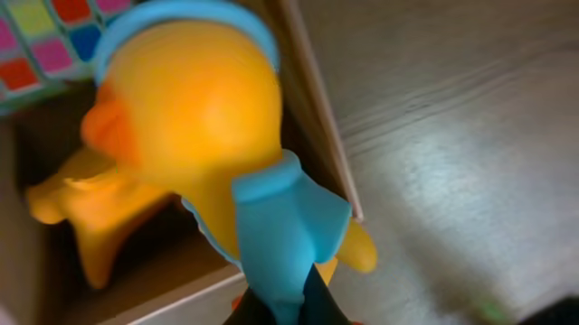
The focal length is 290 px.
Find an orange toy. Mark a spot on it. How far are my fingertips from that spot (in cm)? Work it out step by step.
Where the fingertips would meet: pixel (287, 267), depth: about 9.5 cm
Orange toy: pixel (91, 195), depth: about 16.5 cm
Forward = object depth - fingertip depth = 16.5 - 9.5 = 7.0 cm
Right of the fingertips: about -11.2 cm
Down from the fingertips: about -1.5 cm
Straight-line distance = sqrt(forward^2 + right^2 + down^2) = sqrt(7.0^2 + (-11.2)^2 + (-1.5)^2) = 13.3 cm
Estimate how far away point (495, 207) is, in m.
0.312
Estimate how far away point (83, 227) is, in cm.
17.1
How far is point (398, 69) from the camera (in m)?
0.253
